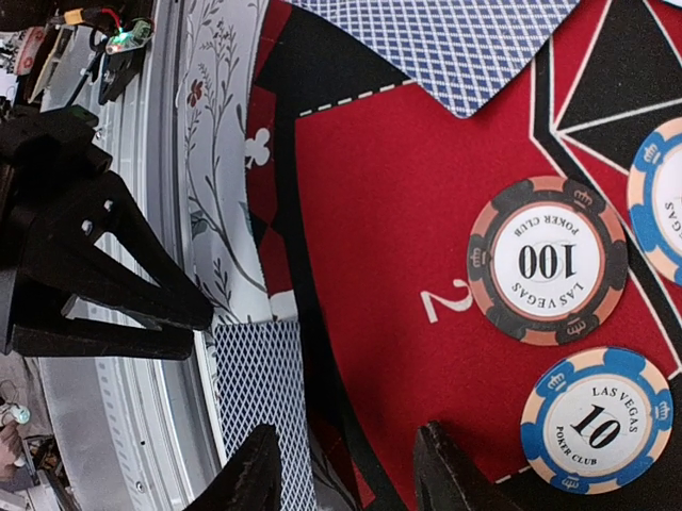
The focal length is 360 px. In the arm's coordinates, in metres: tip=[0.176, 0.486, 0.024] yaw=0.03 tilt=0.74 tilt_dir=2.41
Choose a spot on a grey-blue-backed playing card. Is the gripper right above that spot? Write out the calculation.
Grey-blue-backed playing card: pixel (463, 48)
Going straight down, the gripper lands at: (369, 423)
Offset right in the picture ≈ 0.036 m
Offset up in the picture ≈ 0.106 m
Picture right, in the arm's axes = (cos(yaw), sin(yaw)) = (cos(0.03), sin(0.03)) = (1.000, 0.030)
Picture up, in the arm's axes = (-sin(yaw), cos(yaw)) = (-0.030, 1.000)
Move = offset right × picture right + offset up × picture up = 0.036 × (1.000, 0.030) + 0.106 × (-0.030, 1.000) = (0.033, 0.107) m
Goal = tip + move = (0.176, 0.486) + (0.033, 0.107) = (0.209, 0.593) m
Distance to move = √(0.033² + 0.107²) = 0.112 m
Lined up (within 0.02 m)? 0.112 ≥ 0.02, so no
